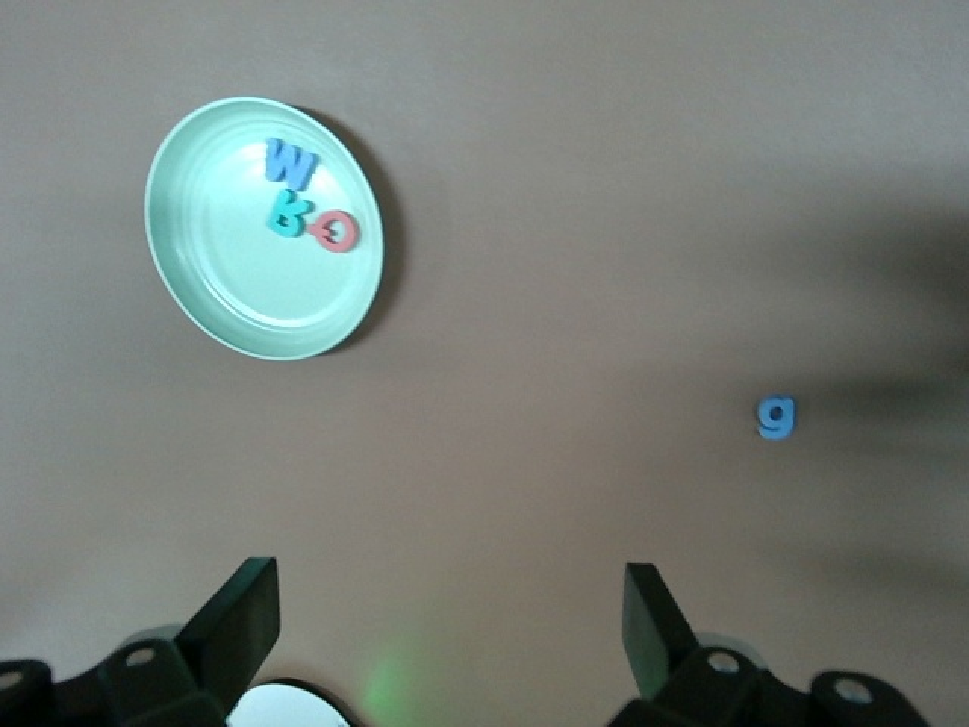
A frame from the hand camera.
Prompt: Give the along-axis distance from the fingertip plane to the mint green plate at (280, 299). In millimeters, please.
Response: 329

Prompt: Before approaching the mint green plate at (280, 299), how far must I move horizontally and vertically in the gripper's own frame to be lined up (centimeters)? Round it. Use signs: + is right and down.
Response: [-16, -9]

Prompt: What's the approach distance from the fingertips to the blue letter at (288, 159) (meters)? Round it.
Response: 0.29

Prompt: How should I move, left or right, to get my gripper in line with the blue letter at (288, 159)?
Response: left

